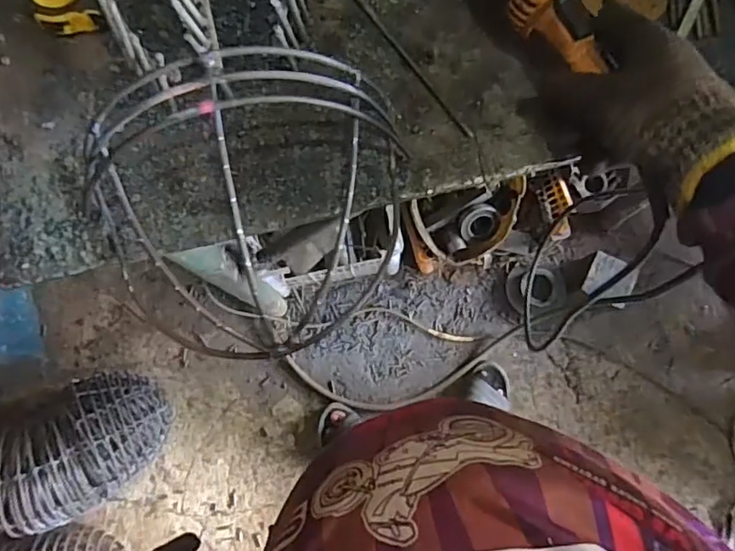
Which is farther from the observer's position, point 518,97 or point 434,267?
point 434,267

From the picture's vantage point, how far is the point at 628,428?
126.4 centimetres

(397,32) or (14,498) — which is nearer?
(397,32)

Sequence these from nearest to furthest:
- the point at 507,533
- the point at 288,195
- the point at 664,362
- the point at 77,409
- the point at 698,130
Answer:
1. the point at 507,533
2. the point at 698,130
3. the point at 288,195
4. the point at 77,409
5. the point at 664,362

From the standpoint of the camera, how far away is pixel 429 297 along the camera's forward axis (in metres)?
1.314

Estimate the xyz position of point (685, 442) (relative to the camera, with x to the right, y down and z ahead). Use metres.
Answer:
(0.700, 0.366, 1.252)

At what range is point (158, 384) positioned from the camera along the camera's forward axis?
1.307 meters

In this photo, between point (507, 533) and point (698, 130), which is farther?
point (698, 130)

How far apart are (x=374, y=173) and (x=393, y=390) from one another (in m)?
0.909

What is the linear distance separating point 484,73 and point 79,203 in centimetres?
35.0

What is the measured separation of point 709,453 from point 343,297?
34.39 inches

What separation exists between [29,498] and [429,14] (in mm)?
1204

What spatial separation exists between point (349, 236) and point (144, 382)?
551 mm

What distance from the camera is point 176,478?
1.286 m

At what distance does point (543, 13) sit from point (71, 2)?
1.260ft

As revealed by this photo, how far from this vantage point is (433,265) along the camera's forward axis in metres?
1.314

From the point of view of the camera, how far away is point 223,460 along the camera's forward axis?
128.9cm

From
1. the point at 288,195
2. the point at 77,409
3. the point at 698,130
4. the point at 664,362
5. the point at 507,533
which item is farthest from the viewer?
the point at 664,362

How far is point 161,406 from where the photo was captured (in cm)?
123.9

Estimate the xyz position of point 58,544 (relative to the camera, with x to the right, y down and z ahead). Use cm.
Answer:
(-63.0, 54.6, 119.3)

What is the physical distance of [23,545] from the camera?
1.174 m

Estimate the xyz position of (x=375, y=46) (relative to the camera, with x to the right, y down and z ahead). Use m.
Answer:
(0.007, -0.200, 0.473)

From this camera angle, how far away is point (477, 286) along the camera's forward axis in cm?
131.5
